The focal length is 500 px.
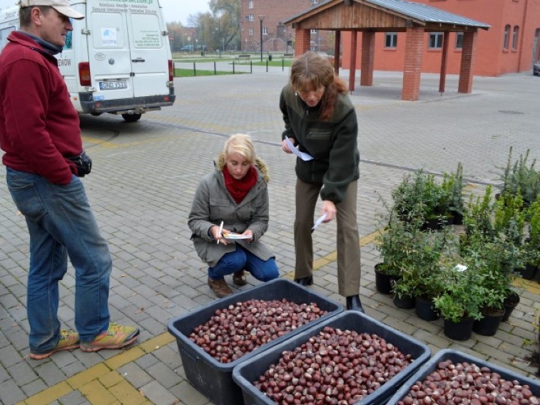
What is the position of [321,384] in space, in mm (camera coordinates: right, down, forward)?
(252, 896, 2485)

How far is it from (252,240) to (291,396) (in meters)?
1.50

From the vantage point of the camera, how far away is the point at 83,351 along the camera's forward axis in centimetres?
327

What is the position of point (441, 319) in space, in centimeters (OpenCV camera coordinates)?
(125, 86, 370)

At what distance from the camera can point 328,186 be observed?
3300 millimetres

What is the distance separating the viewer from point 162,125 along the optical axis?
12.8 m

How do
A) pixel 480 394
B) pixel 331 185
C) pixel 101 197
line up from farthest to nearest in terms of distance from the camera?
1. pixel 101 197
2. pixel 331 185
3. pixel 480 394

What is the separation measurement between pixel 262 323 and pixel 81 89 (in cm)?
859

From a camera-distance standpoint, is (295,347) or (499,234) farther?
(499,234)

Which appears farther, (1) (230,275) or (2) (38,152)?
(1) (230,275)

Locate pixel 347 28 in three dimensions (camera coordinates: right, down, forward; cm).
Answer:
(268, -601, 1743)

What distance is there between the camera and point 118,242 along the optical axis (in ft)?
16.8

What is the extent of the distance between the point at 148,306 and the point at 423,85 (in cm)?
2138

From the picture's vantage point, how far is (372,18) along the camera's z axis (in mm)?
16437

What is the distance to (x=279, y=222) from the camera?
5.75 meters

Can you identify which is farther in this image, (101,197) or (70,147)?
(101,197)

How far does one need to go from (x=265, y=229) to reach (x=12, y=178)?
5.90 feet

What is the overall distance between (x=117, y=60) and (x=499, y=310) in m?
9.20

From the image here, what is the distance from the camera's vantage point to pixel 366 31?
2049 centimetres

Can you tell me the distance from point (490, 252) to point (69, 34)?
31.0 ft

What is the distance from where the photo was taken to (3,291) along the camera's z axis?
407 cm

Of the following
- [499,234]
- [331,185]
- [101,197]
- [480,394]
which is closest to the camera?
[480,394]

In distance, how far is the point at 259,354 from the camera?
2652 millimetres
